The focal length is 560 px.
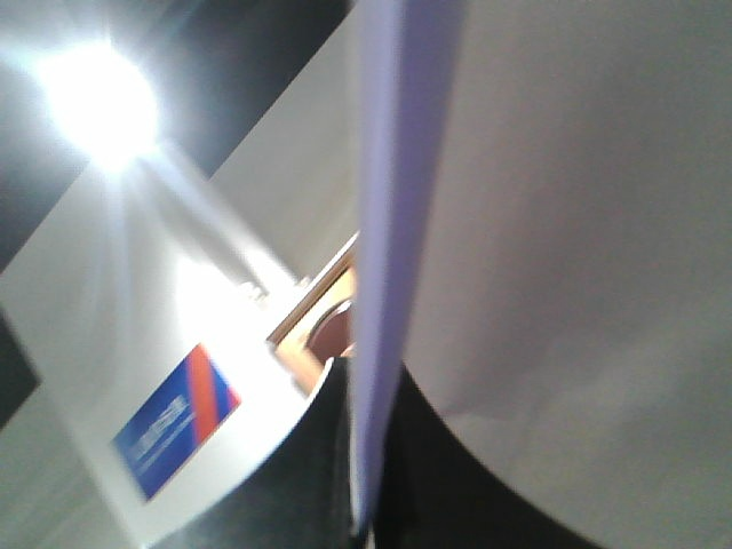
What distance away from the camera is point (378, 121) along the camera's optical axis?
6.8 centimetres

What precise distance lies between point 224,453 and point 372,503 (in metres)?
2.138

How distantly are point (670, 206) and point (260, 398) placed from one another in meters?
1.812

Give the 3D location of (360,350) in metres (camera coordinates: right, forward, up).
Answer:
(0.000, 0.087, -0.015)

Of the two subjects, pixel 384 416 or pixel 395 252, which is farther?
pixel 384 416

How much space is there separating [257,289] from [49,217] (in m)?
1.137

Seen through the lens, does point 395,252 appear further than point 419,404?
No

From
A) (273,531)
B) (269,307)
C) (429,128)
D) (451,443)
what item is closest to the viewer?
(273,531)

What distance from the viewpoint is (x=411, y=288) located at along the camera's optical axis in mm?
78

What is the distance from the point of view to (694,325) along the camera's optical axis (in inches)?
18.44

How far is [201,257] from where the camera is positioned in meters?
2.278

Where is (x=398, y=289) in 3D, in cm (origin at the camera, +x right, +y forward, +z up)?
(0.5, 7.3, -0.5)

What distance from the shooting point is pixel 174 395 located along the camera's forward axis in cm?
219.0

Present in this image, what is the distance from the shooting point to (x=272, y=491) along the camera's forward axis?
6.9cm

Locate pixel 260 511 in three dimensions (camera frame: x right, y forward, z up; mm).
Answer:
(-11, 65, -29)

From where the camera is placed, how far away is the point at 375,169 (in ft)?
0.227

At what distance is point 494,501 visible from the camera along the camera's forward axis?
6.8cm

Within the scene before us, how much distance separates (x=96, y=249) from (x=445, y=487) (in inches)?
104.31

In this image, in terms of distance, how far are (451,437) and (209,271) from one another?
2.230 metres

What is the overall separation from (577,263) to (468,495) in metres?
0.445

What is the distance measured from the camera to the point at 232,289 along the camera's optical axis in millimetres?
2181

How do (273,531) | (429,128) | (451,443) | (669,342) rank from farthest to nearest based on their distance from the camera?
1. (669,342)
2. (429,128)
3. (451,443)
4. (273,531)

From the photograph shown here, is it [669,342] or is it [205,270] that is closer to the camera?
[669,342]
